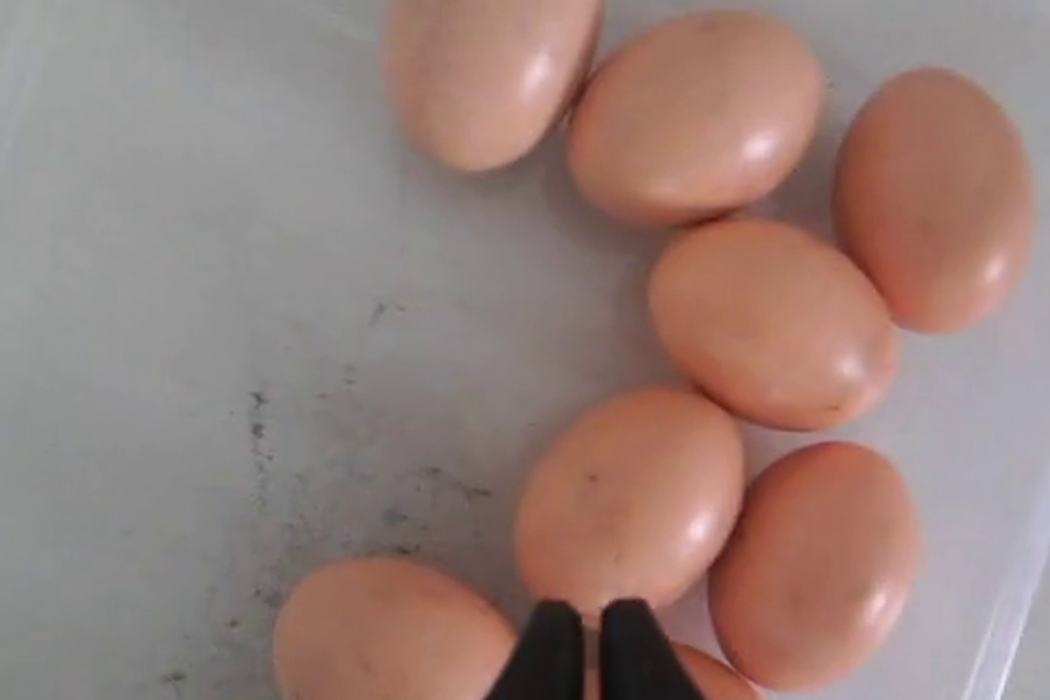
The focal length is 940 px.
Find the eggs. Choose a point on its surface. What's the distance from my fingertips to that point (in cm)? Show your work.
Where the fingertips would meet: pixel (601, 665), depth: about 12.0 cm
Eggs: pixel (628, 499), depth: about 18.9 cm
Forward = object depth - fingertip depth = 18.9 - 12.0 = 6.9 cm
Right of the fingertips: about 0.5 cm
Down from the fingertips: about -1.5 cm
Straight-line distance = sqrt(forward^2 + right^2 + down^2) = sqrt(6.9^2 + 0.5^2 + (-1.5)^2) = 7.1 cm
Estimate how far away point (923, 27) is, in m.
0.253
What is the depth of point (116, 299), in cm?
21.9
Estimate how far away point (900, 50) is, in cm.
25.2
